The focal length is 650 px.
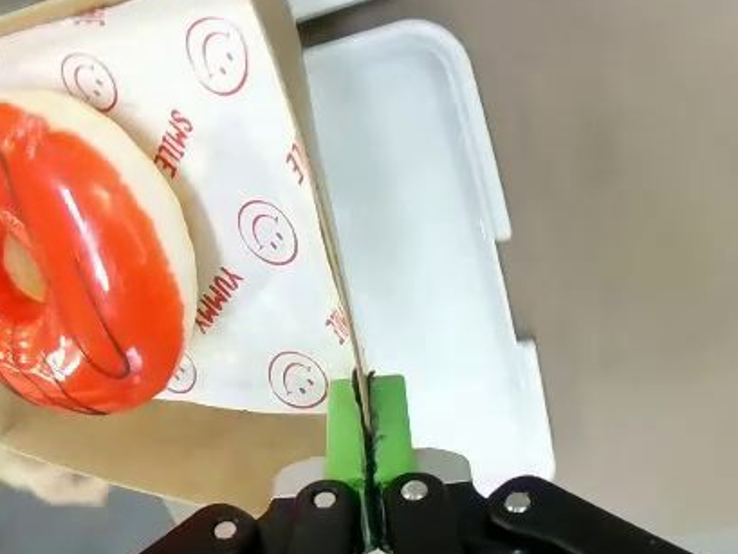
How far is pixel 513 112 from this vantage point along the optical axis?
19.12 inches

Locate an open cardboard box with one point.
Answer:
(78, 435)

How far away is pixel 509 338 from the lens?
1.770 feet

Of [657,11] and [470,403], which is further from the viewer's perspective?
[470,403]

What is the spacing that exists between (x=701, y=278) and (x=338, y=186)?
12.65 inches

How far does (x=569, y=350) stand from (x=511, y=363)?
0.193ft

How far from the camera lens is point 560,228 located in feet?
1.71

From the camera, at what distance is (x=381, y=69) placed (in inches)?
18.16

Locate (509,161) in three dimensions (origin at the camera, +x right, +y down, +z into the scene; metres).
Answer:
(0.112, -0.089, 0.502)

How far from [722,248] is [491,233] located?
0.684ft

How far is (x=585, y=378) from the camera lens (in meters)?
0.57

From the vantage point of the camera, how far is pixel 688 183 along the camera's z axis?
0.49 metres

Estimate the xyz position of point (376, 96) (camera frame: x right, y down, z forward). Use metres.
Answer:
(0.007, -0.133, 0.471)

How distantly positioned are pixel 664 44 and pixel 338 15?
10.03 inches

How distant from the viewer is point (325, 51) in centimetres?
45.7

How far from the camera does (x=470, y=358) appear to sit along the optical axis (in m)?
0.55
